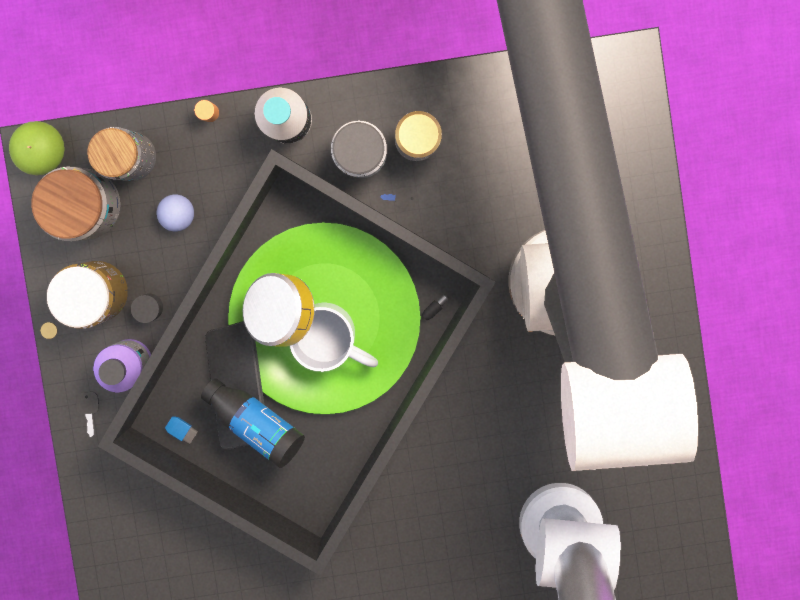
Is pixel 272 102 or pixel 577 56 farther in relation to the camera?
pixel 272 102

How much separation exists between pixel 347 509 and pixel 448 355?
21.5cm

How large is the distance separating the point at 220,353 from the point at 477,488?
36.2 cm

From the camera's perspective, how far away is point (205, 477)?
5.751 feet

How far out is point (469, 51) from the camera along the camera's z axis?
266.7 cm

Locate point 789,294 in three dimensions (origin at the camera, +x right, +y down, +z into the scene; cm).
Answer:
(73.5, -1.0, 270.1)

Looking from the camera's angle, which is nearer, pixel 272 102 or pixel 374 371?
pixel 272 102

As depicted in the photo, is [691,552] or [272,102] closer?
[272,102]

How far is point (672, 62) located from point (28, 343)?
1318 millimetres

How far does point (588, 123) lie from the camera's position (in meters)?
1.300

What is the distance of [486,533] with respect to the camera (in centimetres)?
179.6

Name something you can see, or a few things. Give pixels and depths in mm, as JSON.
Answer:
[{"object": "plug", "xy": [181, 430], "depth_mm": 1773}, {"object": "bottle", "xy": [254, 422], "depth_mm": 1667}]

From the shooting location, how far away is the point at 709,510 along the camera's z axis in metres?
1.796

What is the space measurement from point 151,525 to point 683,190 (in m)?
1.322

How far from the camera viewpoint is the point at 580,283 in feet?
4.272

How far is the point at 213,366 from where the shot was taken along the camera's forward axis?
175.8 centimetres

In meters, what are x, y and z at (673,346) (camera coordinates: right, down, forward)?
(0.340, 0.058, 1.782)

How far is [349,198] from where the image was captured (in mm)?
1648
